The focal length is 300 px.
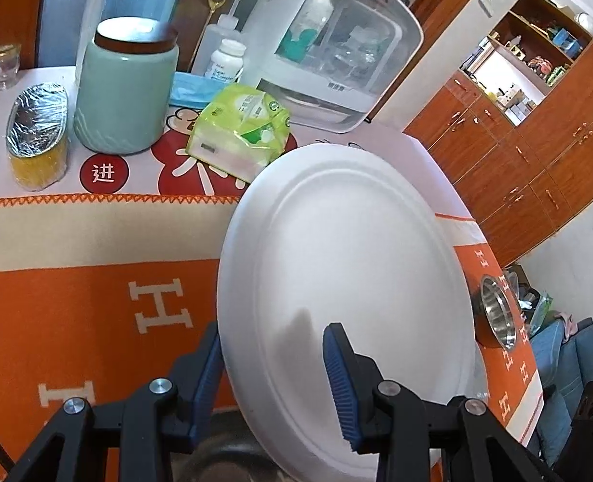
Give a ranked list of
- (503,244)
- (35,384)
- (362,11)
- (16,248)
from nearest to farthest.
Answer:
(35,384) < (16,248) < (362,11) < (503,244)

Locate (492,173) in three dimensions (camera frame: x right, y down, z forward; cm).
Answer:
(133.7, -47.1, 166.9)

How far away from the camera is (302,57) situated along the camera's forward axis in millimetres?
402

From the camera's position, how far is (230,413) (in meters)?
0.146

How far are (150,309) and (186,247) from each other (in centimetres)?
7.2

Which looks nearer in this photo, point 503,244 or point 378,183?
point 378,183

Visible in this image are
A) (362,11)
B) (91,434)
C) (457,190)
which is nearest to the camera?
(91,434)

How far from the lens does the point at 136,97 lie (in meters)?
0.235

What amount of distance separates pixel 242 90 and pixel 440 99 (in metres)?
2.143

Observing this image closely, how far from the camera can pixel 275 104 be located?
38.7 centimetres

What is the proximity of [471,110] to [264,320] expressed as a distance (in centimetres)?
226.9

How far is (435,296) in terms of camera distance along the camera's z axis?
0.213 meters

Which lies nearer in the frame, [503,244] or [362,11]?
[362,11]

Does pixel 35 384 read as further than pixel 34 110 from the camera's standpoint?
No

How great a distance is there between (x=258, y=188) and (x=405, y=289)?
12.6 centimetres

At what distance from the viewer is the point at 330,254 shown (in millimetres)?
173

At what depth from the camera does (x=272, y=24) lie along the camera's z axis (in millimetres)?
337

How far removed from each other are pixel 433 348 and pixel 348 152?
0.155 metres

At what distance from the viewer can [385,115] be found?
743 millimetres

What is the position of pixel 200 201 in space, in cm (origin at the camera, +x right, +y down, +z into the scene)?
(-10.1, -4.2, 30.1)

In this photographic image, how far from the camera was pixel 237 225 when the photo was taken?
0.129 metres

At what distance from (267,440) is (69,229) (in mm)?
240

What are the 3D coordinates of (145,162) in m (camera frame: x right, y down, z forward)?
(-0.167, -0.090, 0.295)
